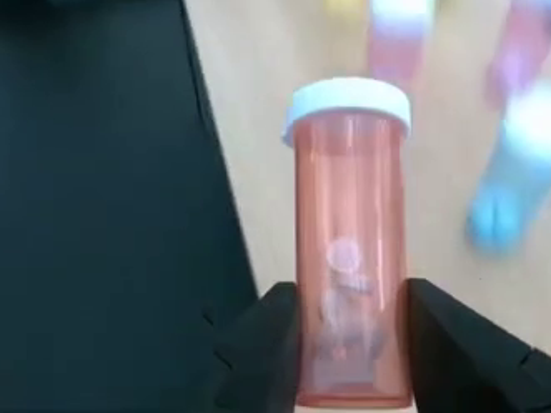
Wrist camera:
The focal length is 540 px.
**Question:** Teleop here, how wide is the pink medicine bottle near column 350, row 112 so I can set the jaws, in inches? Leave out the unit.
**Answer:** 0.8

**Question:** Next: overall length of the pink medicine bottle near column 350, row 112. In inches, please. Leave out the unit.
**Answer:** 2.3

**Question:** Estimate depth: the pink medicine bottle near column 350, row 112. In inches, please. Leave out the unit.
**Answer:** 4.0

